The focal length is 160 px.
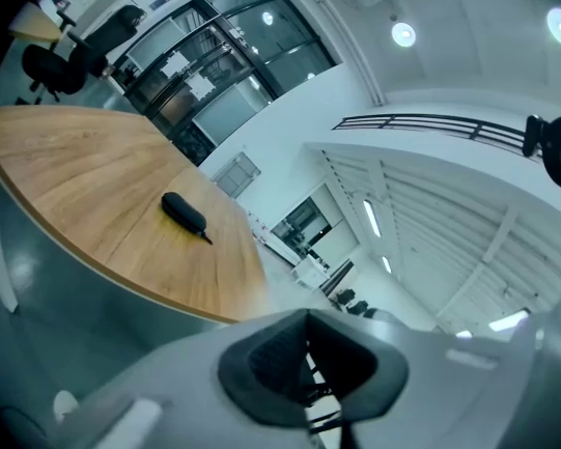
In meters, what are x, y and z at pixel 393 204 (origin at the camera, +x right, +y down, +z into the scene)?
(1.985, -0.375, 2.334)

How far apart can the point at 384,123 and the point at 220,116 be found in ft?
10.587

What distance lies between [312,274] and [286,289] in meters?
0.892

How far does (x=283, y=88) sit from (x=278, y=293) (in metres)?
4.434

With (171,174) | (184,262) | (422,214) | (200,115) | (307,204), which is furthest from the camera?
(307,204)

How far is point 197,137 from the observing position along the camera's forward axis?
9.739ft

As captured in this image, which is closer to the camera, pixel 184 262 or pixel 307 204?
pixel 184 262

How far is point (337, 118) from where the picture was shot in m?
3.150

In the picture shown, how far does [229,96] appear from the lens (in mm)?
2822

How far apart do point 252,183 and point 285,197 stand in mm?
861

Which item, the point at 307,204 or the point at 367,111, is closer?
the point at 367,111

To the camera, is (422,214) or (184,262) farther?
(422,214)

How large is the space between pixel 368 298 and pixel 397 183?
3.853 metres

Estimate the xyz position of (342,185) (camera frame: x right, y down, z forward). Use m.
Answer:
(1.560, -1.023, 3.713)

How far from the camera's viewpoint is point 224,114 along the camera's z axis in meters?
2.970

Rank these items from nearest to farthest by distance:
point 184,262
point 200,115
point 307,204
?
point 184,262
point 200,115
point 307,204

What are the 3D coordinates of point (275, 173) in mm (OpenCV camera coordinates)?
(-131, -1157, 3493)

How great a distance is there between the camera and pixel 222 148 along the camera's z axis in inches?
121.00

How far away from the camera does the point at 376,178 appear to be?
218.1 cm

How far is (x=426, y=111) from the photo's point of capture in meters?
1.582

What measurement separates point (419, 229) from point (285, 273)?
10.285ft

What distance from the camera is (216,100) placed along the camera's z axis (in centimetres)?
278.7

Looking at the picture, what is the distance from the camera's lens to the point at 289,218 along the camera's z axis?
14.633 ft
